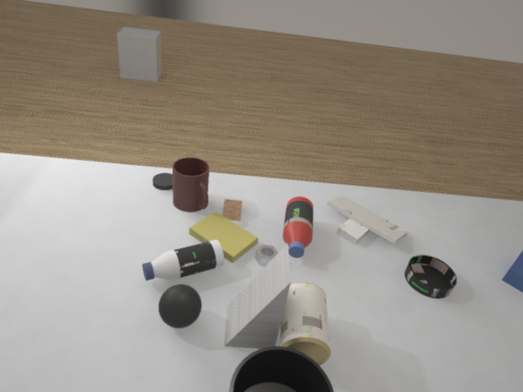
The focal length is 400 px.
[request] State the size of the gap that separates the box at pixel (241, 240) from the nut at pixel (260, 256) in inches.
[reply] 0.7 inches
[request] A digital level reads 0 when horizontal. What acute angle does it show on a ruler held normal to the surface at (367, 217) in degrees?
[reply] 76 deg
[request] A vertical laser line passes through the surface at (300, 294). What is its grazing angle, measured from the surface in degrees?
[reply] 70 deg
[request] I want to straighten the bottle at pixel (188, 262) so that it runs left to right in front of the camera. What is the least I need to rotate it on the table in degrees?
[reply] 27 deg
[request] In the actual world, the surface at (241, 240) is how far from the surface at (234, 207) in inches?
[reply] 4.6 inches
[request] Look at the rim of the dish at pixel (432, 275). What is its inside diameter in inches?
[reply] 3.5 inches
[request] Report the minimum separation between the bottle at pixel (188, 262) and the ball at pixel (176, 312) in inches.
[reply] 1.5 inches
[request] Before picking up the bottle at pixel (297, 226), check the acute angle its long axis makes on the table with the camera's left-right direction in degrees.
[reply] 83 deg
